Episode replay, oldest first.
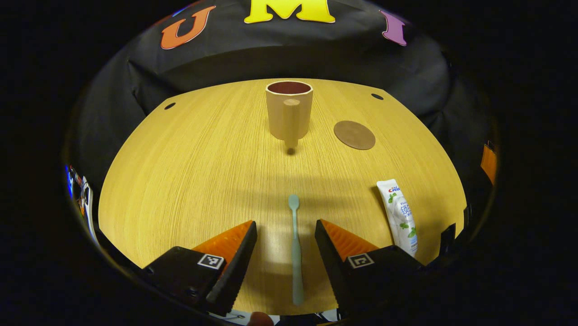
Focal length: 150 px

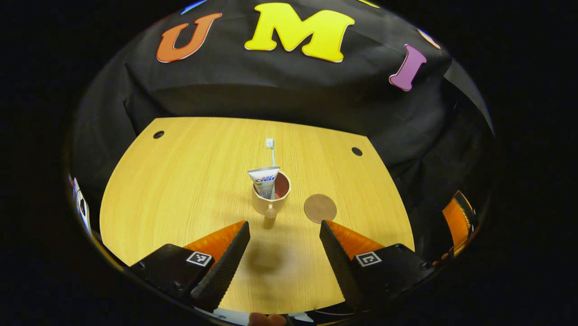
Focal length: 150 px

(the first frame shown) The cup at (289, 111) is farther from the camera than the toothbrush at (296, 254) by 1 in.
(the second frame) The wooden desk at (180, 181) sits 11 in from the camera.
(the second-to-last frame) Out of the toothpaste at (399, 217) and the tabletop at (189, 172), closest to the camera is the toothpaste.
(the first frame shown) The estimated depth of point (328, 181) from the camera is 7 in.
